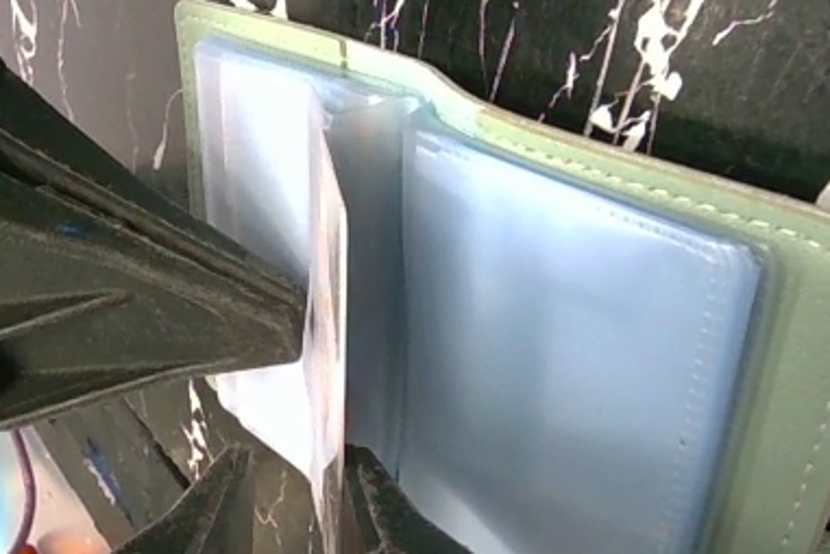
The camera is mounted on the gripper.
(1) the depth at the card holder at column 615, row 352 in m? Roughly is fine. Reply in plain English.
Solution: That's 0.11 m.
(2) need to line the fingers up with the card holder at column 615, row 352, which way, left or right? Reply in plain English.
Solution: The answer is right.
